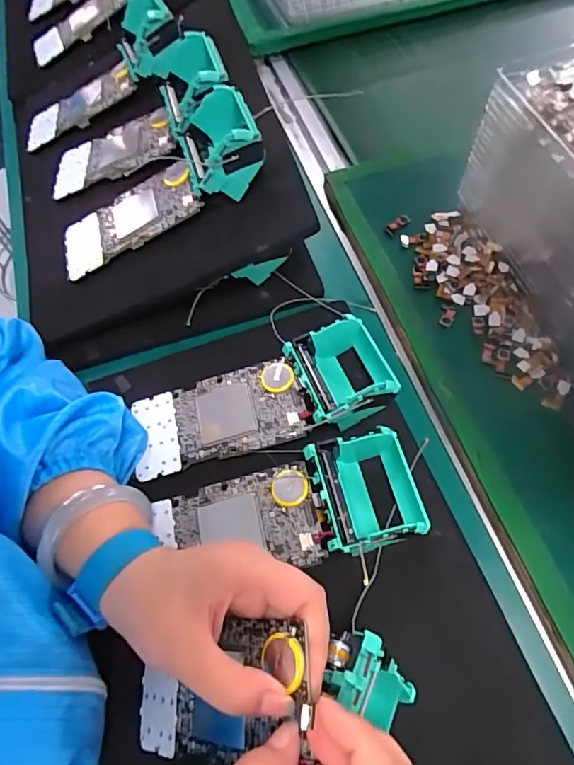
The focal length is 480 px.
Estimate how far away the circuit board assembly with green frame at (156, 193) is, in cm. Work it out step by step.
Edges: (67, 278), (247, 107)
True span ≈ 20.1 cm
Span in the image = √((247 − 67)² + (278 − 107)²) = 248 px
Depth = focal length × true span ÷ span in the image = 480 × 20.1 ÷ 248 = 38.9 cm
